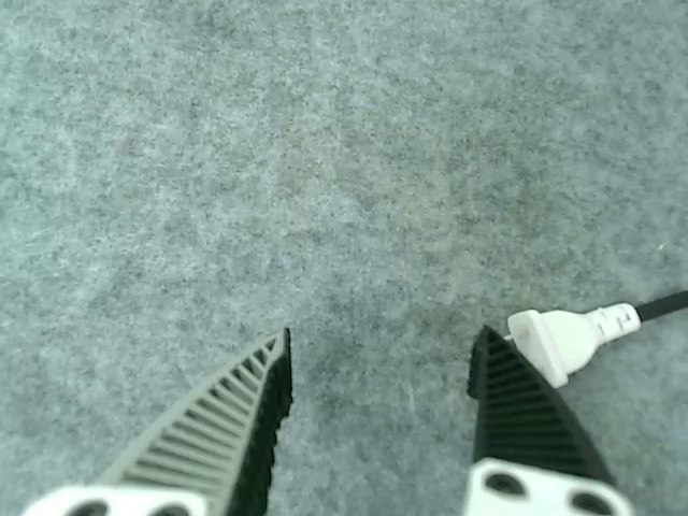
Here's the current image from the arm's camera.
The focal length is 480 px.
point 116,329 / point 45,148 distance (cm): 7
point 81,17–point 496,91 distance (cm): 16
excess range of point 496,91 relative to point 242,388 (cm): 8
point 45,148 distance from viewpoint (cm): 17
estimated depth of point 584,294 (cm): 17
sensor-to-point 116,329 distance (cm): 15
